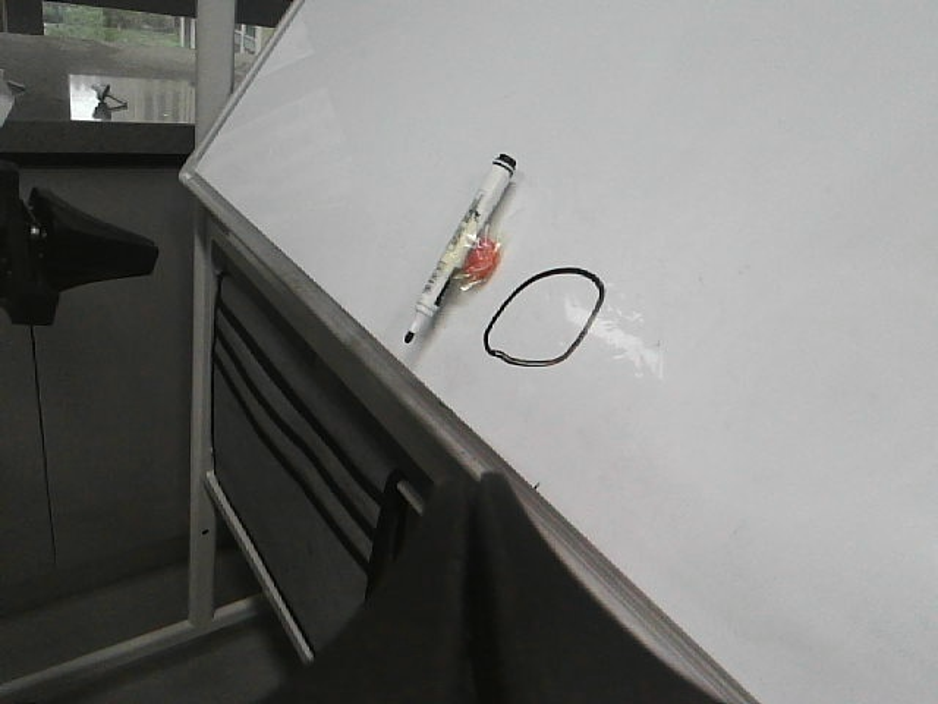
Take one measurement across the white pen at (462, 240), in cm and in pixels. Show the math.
Real size ≈ 13.8 cm
Endpoints: (407, 341), (509, 157)
Apparent size = sqrt((509 - 407)^2 + (341 - 157)^2) = 210 px
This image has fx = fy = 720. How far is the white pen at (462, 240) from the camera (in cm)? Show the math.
Distance from the camera = focal length * real size / apparent size = 720 * 13.8 / 210 = 47.3 cm
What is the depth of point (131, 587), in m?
1.327
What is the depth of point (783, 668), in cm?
29.1
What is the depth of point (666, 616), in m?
0.326
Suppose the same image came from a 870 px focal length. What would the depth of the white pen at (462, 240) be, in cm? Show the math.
Distance from the camera = focal length * real size / apparent size = 870 * 13.8 / 210 = 57.2 cm
